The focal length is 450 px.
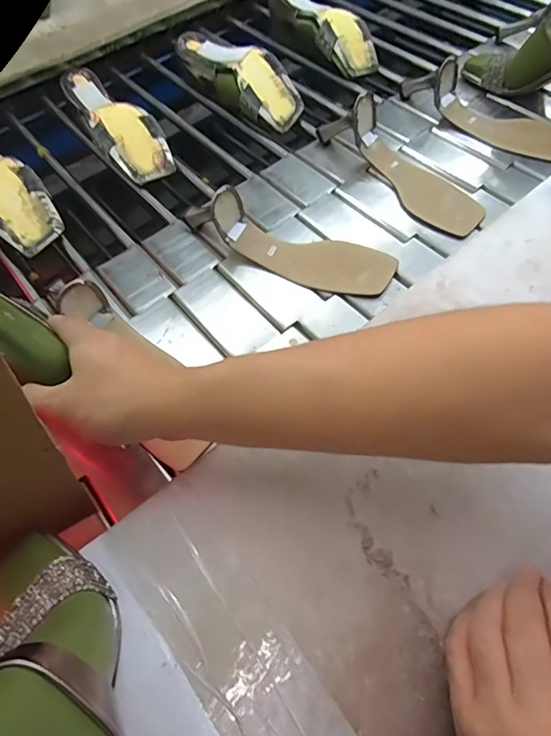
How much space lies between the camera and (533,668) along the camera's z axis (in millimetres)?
229

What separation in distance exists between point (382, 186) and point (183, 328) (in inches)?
12.61

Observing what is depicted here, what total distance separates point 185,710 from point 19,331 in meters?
0.265

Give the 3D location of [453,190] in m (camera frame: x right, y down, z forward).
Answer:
(0.223, -0.222, 0.563)

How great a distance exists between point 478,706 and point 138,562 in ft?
0.727

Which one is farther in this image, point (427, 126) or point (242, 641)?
point (427, 126)

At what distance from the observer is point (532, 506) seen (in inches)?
13.08

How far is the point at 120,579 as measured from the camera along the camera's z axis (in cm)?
31.0

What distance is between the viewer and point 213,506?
1.099ft

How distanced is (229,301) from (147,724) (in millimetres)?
371

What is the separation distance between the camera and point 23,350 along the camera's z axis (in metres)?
0.308

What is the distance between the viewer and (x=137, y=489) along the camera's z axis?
1.562 feet

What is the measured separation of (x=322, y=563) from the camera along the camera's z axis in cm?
31.1

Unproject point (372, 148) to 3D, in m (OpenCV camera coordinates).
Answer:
(0.128, -0.289, 0.594)

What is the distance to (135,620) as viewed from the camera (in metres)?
0.297

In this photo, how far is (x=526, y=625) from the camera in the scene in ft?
0.791

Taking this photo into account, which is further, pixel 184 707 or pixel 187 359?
pixel 187 359

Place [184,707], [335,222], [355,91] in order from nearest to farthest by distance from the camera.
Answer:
1. [184,707]
2. [335,222]
3. [355,91]

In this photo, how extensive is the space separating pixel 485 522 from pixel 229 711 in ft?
0.686

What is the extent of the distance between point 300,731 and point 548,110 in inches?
32.43

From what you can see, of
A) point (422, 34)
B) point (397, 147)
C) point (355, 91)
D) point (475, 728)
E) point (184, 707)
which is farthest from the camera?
point (422, 34)

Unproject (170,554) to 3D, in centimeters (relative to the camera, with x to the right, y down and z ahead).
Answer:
(-7.4, 13.2, 31.9)

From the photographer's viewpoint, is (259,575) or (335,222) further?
(335,222)
